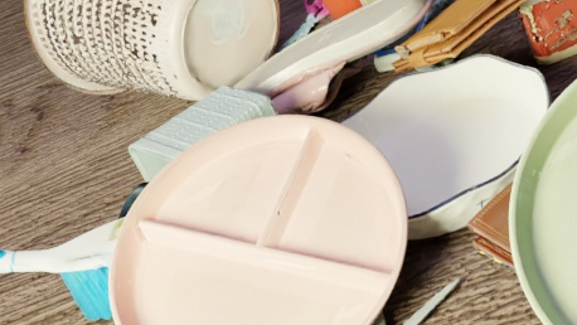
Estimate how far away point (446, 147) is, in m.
0.918
